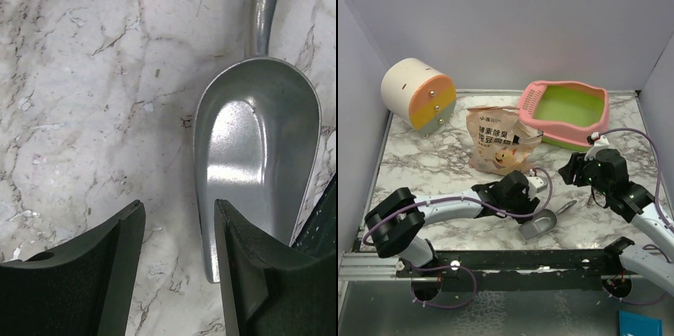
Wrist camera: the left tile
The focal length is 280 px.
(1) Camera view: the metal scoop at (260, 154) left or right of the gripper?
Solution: Right
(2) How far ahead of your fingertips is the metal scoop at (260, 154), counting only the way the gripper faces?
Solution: Approximately 2.2 in
